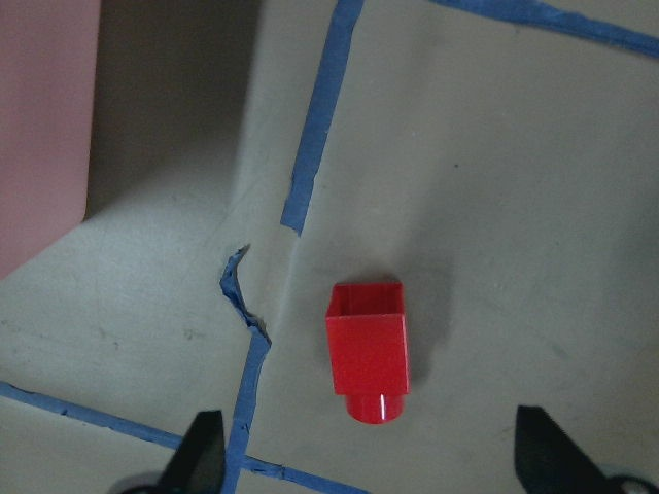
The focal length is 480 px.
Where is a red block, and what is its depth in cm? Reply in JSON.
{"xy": [367, 334], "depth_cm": 19.1}
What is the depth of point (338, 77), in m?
0.191
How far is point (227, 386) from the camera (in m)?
0.244
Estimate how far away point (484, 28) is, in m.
0.180
